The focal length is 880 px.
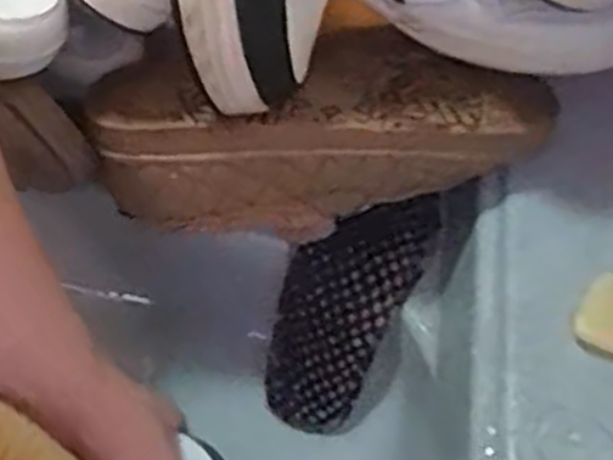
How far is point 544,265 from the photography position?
0.506 m

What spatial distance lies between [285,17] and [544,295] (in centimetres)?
19.1

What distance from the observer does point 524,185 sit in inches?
20.97

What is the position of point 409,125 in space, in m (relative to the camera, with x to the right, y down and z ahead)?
(0.050, -0.056, 0.493)

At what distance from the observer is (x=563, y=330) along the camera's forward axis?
48.6 cm

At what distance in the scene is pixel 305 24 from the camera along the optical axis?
17.93 inches

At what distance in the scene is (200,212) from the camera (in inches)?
20.64

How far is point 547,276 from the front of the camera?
0.503m

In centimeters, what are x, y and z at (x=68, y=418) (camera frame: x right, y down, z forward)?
(-10.8, 8.5, 39.9)

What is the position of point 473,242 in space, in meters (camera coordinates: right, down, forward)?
(0.084, 0.004, 0.529)

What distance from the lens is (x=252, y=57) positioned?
433 mm

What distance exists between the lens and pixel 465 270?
533 millimetres

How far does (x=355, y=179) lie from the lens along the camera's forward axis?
508 mm
